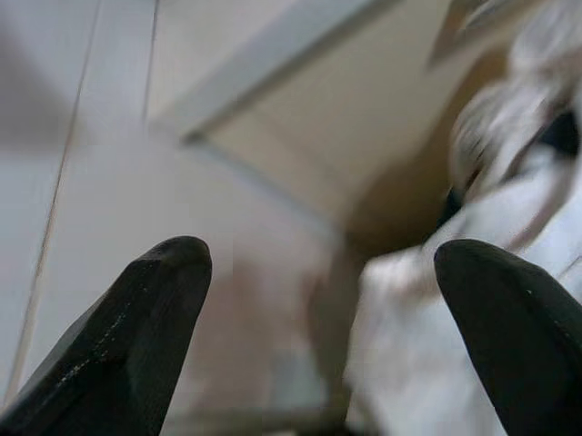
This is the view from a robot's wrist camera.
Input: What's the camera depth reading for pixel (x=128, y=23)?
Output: 30.5 centimeters
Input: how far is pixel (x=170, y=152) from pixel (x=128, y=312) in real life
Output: 24.3 centimeters
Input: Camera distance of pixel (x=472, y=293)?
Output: 8.8 centimeters
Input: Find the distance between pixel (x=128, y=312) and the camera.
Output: 6.4 centimeters
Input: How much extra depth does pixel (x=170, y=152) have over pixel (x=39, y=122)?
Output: 7.3 centimeters
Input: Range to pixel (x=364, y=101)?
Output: 29.3 centimeters
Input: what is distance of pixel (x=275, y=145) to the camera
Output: 32.8 centimeters
